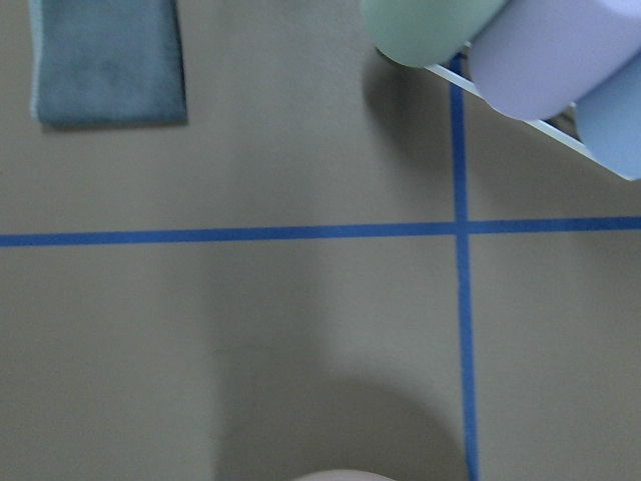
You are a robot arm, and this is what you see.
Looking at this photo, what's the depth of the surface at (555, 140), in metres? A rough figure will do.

Depth: 0.36 metres.

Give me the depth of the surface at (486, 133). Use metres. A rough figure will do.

I'd estimate 0.36 metres.

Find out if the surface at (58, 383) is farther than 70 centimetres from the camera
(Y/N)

N

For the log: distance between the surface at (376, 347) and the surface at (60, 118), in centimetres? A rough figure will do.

32 centimetres

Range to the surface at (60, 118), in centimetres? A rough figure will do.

Roughly 38 centimetres from the viewpoint.

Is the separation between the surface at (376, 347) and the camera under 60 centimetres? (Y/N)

Y

